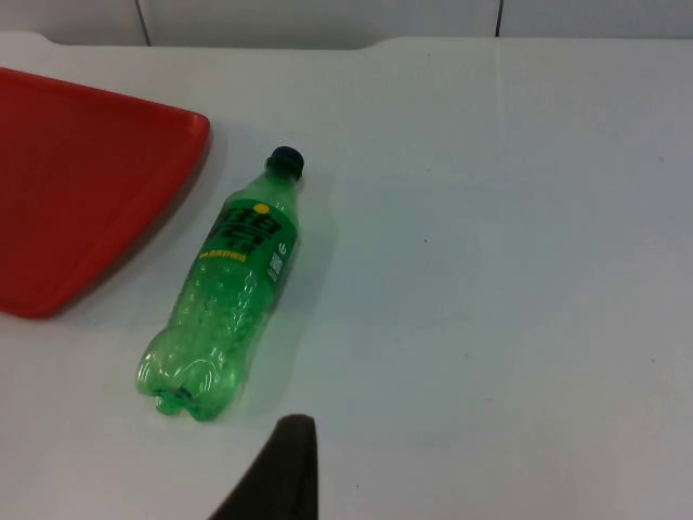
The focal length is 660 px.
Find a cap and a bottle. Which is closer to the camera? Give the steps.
Cap: at (285, 159), depth: about 54.4 cm
Bottle: at (196, 363), depth: about 40.6 cm
Comparison: 40.6 < 54.4
Closer: bottle
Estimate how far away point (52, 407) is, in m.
0.445
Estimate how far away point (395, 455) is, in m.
0.411
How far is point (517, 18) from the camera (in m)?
0.711
